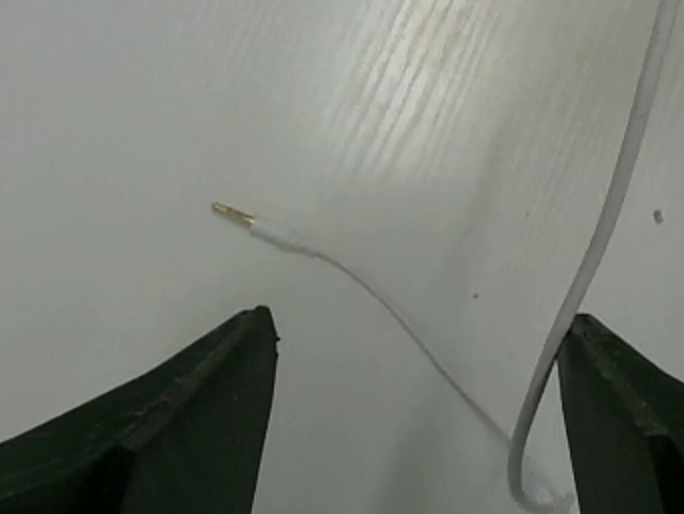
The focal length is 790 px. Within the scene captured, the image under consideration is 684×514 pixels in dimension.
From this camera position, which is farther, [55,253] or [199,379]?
[55,253]

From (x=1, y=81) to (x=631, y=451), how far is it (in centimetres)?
24.2

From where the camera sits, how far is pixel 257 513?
276 mm

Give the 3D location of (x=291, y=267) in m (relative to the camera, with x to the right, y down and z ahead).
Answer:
(-0.016, 0.003, 0.269)

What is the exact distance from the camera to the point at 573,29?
0.258m

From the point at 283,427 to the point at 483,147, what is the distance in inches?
4.61

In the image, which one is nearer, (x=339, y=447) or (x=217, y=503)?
(x=217, y=503)

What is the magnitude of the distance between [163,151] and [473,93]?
105 millimetres

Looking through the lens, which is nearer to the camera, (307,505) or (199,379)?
(199,379)

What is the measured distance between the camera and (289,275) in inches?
10.60

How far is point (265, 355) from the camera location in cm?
15.4

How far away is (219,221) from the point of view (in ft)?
0.882

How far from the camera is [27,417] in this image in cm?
27.7

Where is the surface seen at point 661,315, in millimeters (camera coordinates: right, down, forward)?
(112, 21, 265)

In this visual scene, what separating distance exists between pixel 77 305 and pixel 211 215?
2.09 inches

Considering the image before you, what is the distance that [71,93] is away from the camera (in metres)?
0.267

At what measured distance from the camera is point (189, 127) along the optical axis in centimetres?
26.6

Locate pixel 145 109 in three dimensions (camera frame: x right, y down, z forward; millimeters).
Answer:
(-64, -49, 267)

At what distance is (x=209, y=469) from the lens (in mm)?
117

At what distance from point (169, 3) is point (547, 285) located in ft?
0.517

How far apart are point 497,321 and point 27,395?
0.521 ft
